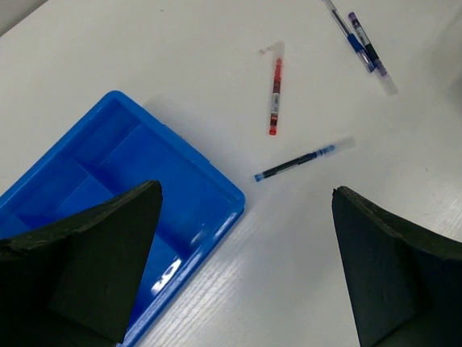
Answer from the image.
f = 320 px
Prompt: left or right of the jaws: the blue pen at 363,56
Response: right

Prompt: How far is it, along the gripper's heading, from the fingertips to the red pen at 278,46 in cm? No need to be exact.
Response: around 34 centimeters

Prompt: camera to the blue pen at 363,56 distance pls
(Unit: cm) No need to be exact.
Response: around 45 centimeters

